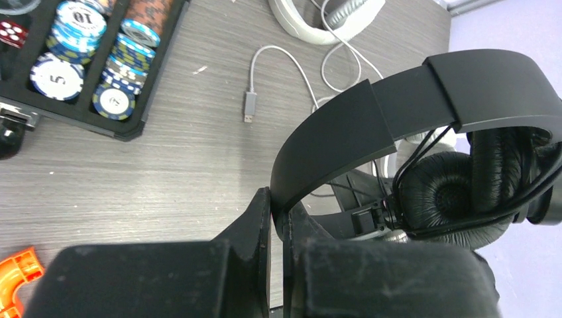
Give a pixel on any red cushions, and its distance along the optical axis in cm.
I can't find the red cushions in this picture.
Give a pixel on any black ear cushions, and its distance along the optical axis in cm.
(457, 199), 18 centimeters
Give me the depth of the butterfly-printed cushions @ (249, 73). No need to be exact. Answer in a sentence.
No butterfly-printed cushions in view, so I can't say.
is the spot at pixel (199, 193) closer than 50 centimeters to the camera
Yes
